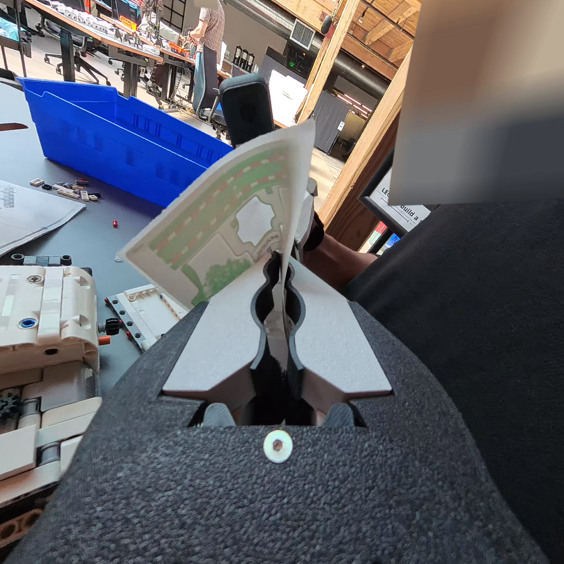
**I'm wondering how far the surface at (x=13, y=189) is from the surface at (x=307, y=266). Measure in m. Leave out the unit.**
0.398

**Determine the distance from the surface at (x=199, y=86) to the surface at (x=315, y=294). Measure in m. Leave out the unit.**
3.648

**I want the depth gap: how far behind the surface at (x=285, y=320) is the surface at (x=199, y=86)? Measure in m. Leave out the unit.**
2.630

